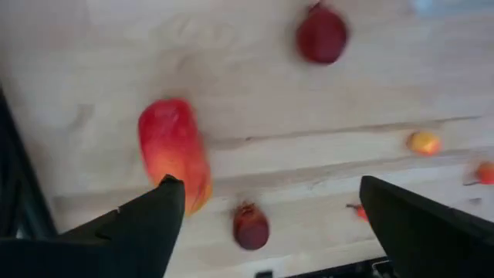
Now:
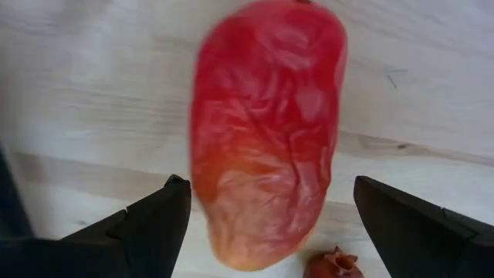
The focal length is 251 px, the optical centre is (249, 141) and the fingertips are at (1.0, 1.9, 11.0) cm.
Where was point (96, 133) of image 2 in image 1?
[97, 171]
